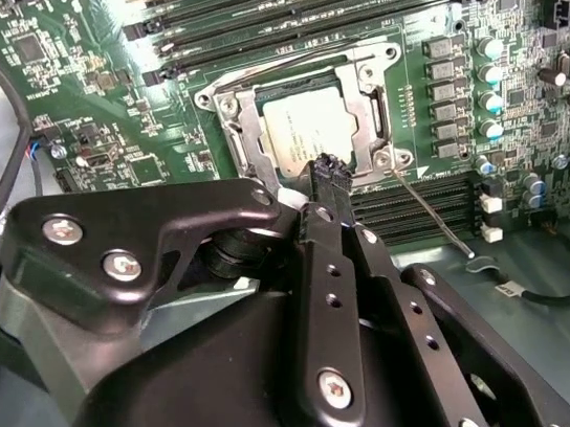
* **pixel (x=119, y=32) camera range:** 19.4 cm.
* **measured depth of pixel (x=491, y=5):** 18.3 cm.
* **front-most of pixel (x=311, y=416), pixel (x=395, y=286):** Pixel (x=311, y=416).
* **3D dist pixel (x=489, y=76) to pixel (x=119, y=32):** 17.5 cm.
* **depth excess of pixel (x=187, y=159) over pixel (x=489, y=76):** 3.7 cm.
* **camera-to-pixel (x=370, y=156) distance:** 21.7 cm.
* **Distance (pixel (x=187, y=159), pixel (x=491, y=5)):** 16.6 cm.
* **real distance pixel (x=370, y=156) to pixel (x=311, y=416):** 17.5 cm.
